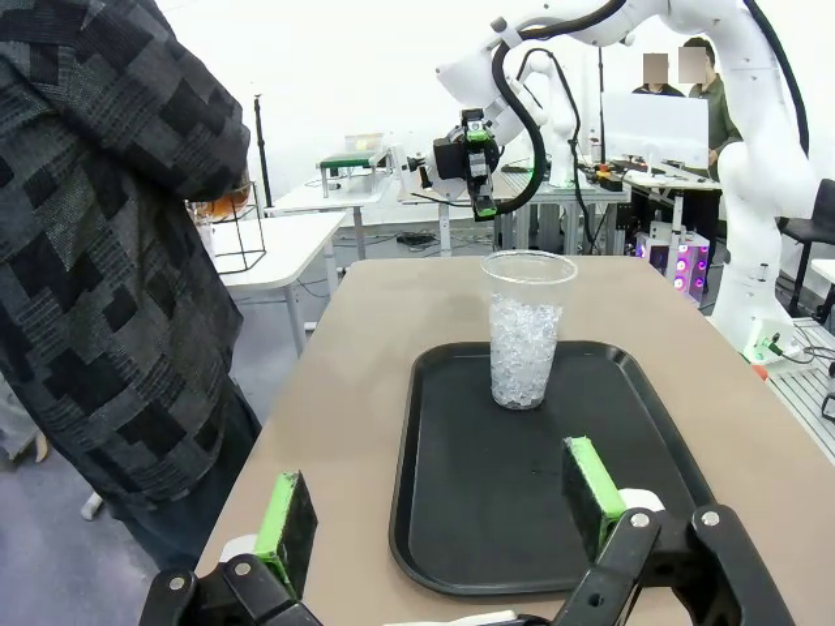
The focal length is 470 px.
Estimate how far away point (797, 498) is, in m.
0.31
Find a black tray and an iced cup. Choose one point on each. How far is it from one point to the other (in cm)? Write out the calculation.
Black tray: pixel (483, 527), depth: about 34.3 cm
Iced cup: pixel (531, 283), depth: about 39.3 cm
Difference in the image plane: about 19.8 cm
Depth difference = 39.3 - 34.3 = 5.0 cm
Total distance = sqrt(difference in the image plane^2 + depth difference^2) = sqrt(19.8^2 + 5.0^2) = 20.4 cm
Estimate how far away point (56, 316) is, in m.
0.31
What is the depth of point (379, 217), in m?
3.86
